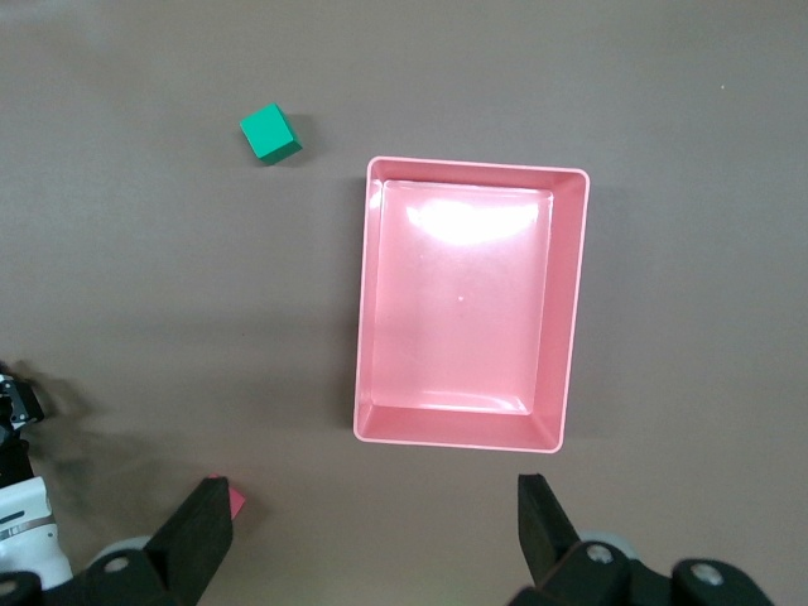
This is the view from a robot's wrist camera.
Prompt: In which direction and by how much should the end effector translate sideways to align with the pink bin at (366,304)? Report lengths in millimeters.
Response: About 32 mm to the left, I think.

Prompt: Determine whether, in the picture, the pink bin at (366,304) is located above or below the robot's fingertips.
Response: The pink bin at (366,304) appears above the robot's fingertips in the picture.

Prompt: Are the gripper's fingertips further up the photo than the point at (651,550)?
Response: Yes.

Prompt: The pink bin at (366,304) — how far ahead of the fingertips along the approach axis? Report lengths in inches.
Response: About 16.4 in along the axis.

